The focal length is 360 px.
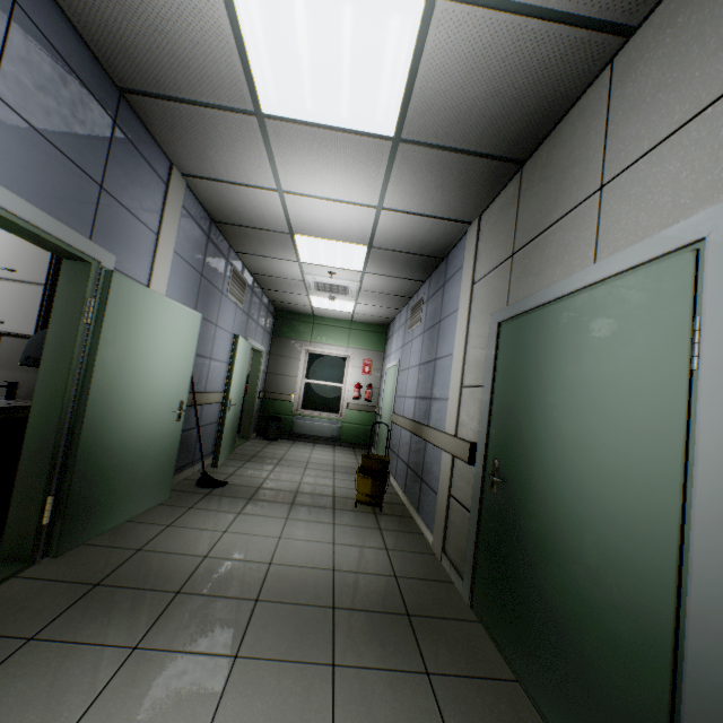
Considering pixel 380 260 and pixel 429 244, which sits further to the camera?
pixel 380 260

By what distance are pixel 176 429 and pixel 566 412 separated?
143 inches

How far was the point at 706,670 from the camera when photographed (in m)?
1.04

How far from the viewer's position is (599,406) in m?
1.62

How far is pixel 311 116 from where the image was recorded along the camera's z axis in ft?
8.37

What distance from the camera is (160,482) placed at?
366 cm

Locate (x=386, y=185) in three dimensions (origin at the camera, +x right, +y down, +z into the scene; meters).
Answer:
(0.23, -1.59, 3.28)

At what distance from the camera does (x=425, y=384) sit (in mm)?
4832

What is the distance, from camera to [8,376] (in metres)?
3.07

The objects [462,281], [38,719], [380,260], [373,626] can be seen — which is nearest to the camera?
[38,719]

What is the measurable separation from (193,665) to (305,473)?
416 cm

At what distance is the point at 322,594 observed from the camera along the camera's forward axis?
2504 millimetres

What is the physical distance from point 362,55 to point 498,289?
181cm

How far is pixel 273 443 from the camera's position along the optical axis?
8406 mm

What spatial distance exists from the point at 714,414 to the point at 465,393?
2.20 m

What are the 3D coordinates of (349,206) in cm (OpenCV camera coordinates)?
(-12, -159, 370)

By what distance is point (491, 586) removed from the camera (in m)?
2.33

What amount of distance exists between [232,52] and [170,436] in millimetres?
3267

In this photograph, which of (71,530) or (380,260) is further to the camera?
(380,260)

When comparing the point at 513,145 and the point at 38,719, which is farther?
the point at 513,145

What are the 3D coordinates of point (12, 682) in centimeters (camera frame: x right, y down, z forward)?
(-148, 136, 154)

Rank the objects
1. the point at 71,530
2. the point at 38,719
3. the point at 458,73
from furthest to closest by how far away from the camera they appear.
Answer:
1. the point at 71,530
2. the point at 458,73
3. the point at 38,719

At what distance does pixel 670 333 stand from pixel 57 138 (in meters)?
3.25
